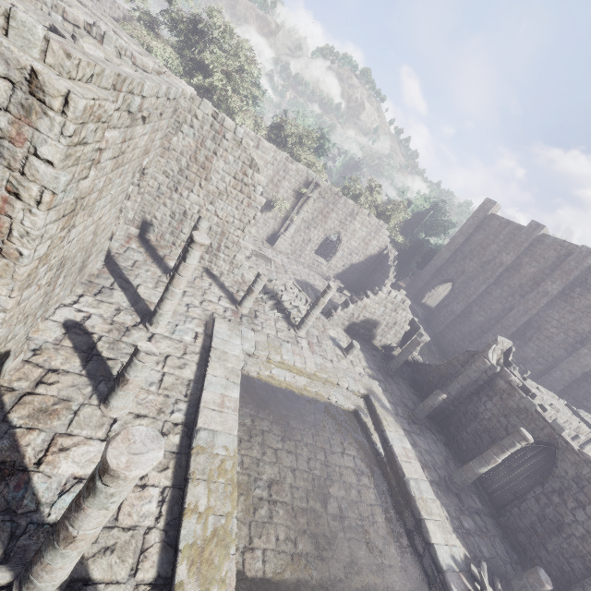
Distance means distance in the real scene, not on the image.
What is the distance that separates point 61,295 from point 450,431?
1901 centimetres

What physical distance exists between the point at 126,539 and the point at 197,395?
3905 mm

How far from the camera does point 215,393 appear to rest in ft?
30.6

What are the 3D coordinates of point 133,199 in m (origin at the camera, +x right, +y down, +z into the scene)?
(-6.93, -4.13, 12.64)

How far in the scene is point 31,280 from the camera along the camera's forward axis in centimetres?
544

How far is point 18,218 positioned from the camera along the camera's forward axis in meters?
4.53

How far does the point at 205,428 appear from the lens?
8227 millimetres

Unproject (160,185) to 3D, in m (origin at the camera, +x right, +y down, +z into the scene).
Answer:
(-6.37, -5.20, 13.91)

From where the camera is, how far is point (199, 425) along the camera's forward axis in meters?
8.16

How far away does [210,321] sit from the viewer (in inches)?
498

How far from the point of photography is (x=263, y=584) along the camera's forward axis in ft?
21.9

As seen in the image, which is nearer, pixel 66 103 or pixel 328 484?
pixel 66 103

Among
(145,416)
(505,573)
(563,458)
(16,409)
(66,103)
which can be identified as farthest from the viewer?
(563,458)

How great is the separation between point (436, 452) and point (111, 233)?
17648mm

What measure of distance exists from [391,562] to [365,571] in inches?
46.6

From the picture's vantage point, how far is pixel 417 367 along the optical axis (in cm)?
2002

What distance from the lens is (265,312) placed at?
1599 cm

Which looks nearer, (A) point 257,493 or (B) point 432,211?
(A) point 257,493

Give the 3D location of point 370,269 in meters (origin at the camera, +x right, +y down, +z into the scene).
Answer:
(7.39, -2.58, 29.02)

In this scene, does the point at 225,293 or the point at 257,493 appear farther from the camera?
the point at 225,293

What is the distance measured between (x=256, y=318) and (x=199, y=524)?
9.49m

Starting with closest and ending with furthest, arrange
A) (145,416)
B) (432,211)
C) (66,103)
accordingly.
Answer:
1. (66,103)
2. (145,416)
3. (432,211)

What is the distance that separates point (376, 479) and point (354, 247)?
66.6 feet
